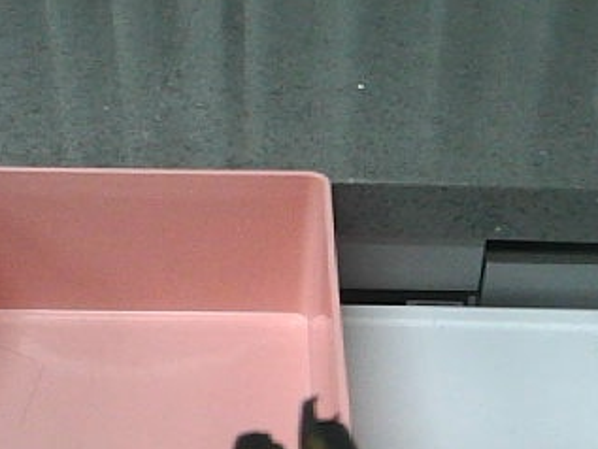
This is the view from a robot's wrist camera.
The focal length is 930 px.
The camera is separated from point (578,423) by 52.7 centimetres.
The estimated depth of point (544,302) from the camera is 63.6 centimetres.
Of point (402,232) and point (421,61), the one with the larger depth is point (421,61).
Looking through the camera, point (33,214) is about 56.8 centimetres away.
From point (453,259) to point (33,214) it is 27.2 centimetres.
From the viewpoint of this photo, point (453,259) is 61.9 centimetres away.
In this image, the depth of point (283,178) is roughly 55.9 centimetres.
